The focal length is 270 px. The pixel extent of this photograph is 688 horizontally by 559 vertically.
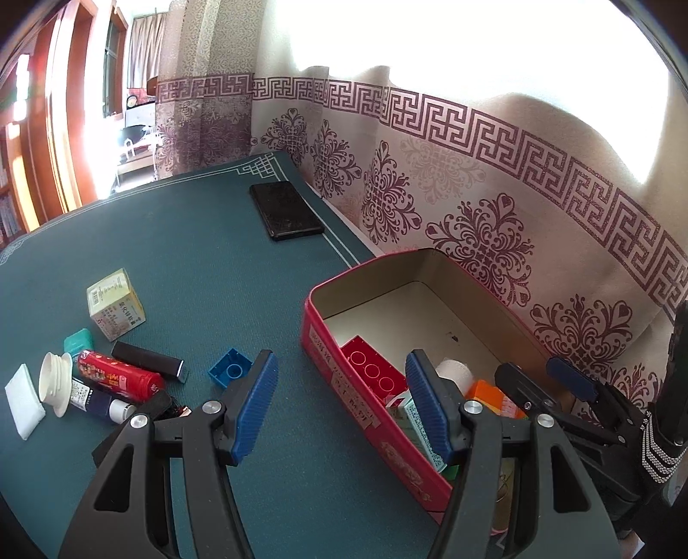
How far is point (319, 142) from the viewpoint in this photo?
0.405 meters

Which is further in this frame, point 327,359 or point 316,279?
point 316,279

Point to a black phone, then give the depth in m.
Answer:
[286, 209], 0.385 m

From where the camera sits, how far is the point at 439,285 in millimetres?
306

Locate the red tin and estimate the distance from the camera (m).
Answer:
(369,423), 0.172 m

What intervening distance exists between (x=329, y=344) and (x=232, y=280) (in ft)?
0.513

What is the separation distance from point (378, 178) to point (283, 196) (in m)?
0.172

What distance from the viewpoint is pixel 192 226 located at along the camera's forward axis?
0.335m

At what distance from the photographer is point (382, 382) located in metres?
0.200

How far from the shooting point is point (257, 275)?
292 mm

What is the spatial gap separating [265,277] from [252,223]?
0.114 m

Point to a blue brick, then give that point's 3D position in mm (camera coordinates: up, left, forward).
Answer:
[230, 370], at (-66, 87, 190)

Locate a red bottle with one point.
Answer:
(115, 376)

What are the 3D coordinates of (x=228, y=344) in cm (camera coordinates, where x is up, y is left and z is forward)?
(-5.3, 10.3, 22.6)

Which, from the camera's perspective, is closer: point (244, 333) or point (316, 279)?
point (244, 333)

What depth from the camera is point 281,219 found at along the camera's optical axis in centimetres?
36.4

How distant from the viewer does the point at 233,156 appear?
0.493 metres

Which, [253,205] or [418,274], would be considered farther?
[253,205]

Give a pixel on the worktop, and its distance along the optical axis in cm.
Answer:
[206, 275], 27.8 cm

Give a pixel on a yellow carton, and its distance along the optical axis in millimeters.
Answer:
(115,304), 179 millimeters

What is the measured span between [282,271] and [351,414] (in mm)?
180

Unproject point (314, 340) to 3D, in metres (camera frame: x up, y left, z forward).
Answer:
(-0.042, 0.021, 0.207)

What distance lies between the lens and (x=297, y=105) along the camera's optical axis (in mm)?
434
